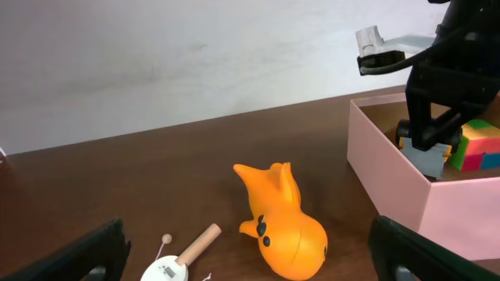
Please say distance from gripper finger tip until the orange toy. In millimetres, please. Return JSON. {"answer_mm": 141}
Operator question: is the coloured puzzle cube on the right of the gripper? Return JSON. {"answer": true}
If the hand keeps moving straight where it points, how far until the fingertips are level with the coloured puzzle cube (millimetres)? Return JSON. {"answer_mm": 205}
